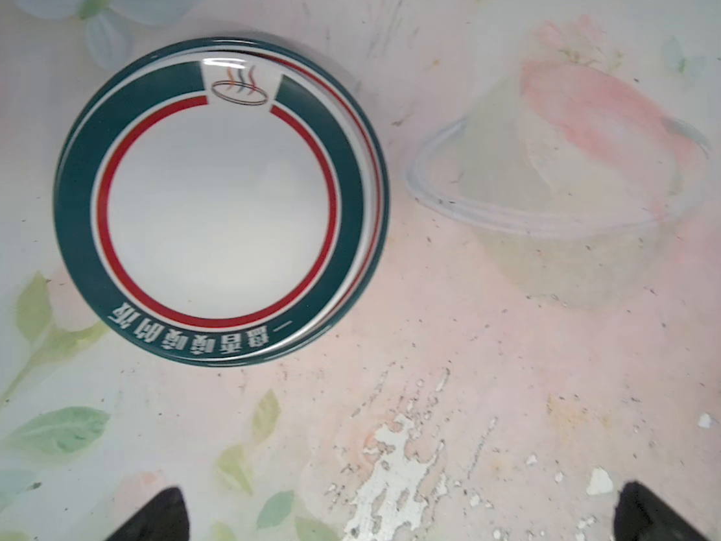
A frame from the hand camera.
**Question:** Can I get the width of the edge-on teal-banded plate @ 222,207? No need to be exact.
**Answer:** about 194 mm

**Question:** What distance is the edge-on teal-banded plate @ 222,207 from the camera at? No need to be exact.
**Answer:** about 293 mm

